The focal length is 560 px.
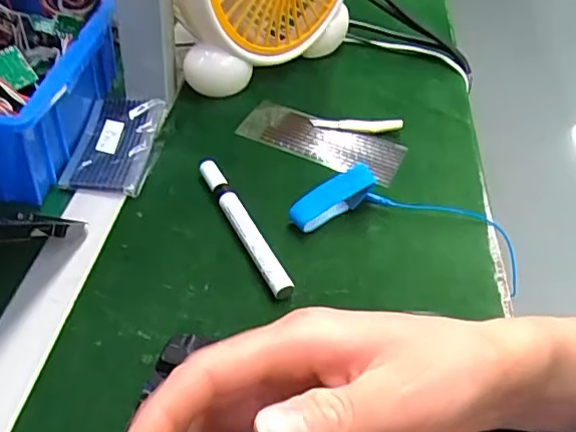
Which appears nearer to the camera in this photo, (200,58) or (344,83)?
(200,58)

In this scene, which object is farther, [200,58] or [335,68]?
[335,68]

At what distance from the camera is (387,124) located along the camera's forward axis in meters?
0.53

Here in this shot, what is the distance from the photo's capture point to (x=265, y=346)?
203mm

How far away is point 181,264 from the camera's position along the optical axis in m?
0.40

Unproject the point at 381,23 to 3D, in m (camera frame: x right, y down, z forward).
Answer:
(0.107, -0.219, 0.639)

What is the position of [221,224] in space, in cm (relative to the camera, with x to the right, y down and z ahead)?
(-5.1, 0.7, 43.0)

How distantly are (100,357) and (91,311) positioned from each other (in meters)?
0.04

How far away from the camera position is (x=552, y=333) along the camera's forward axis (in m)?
0.26

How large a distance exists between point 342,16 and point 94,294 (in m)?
0.42

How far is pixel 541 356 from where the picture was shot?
0.782 ft

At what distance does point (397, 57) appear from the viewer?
645 millimetres

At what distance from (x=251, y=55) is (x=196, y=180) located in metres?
0.15

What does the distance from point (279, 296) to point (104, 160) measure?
0.633 feet

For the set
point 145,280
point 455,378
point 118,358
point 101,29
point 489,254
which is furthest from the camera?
point 101,29

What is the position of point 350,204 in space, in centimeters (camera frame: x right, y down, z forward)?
(5.1, -0.9, 45.2)

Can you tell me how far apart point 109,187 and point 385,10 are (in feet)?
1.22

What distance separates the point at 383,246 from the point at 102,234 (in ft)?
0.69

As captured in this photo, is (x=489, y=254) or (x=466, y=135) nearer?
(x=489, y=254)

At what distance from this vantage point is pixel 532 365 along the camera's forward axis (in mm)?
233

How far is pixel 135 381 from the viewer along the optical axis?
0.34 m

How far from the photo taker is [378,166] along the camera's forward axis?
501 mm

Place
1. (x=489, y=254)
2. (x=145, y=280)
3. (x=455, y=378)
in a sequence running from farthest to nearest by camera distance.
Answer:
(x=489, y=254) → (x=145, y=280) → (x=455, y=378)
